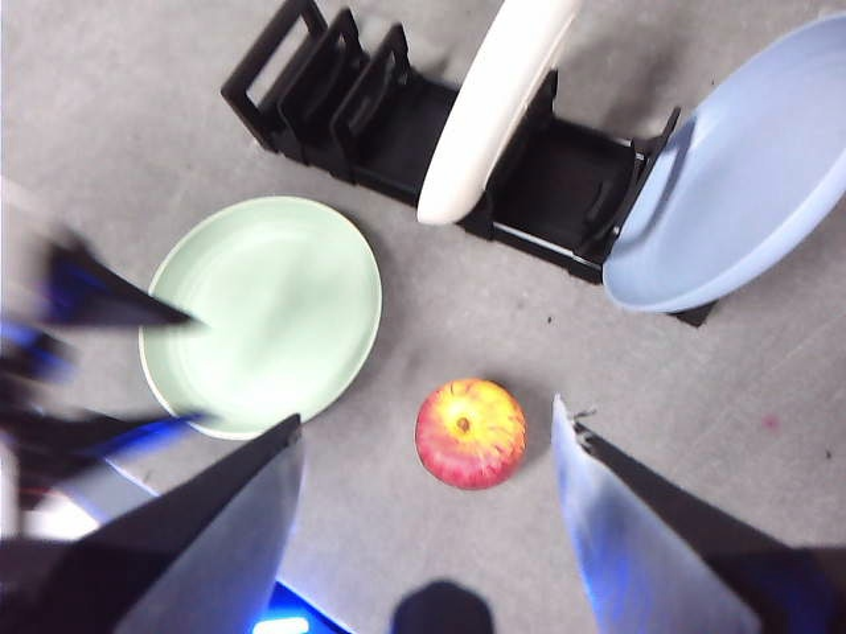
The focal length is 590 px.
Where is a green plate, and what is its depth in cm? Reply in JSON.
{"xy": [266, 311], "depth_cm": 48.5}
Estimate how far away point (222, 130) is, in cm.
55.8
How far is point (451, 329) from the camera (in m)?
0.454
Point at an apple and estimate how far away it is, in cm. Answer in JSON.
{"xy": [472, 431], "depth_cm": 36.6}
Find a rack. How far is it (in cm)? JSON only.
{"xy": [398, 132], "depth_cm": 51.7}
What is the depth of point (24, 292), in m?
0.267
